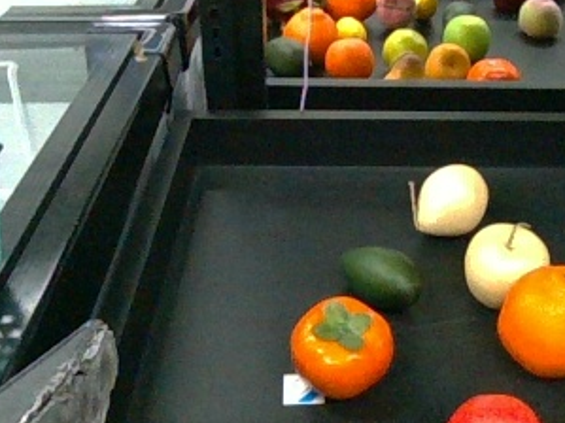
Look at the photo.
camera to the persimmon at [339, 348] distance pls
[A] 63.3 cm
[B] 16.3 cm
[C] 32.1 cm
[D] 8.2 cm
[A] 63.3 cm
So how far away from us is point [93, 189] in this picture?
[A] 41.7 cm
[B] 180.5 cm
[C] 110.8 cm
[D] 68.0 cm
[D] 68.0 cm
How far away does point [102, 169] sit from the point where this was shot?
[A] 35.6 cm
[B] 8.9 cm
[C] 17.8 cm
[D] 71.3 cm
[D] 71.3 cm
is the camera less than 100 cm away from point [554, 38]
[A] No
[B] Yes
[A] No
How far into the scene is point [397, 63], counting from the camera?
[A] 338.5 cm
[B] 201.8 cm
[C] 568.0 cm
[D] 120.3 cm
[D] 120.3 cm
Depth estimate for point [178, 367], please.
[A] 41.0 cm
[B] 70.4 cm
[B] 70.4 cm
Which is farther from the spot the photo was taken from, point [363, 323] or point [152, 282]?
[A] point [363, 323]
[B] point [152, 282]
[B] point [152, 282]
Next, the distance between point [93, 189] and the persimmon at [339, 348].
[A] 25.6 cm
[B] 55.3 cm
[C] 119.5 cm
[A] 25.6 cm
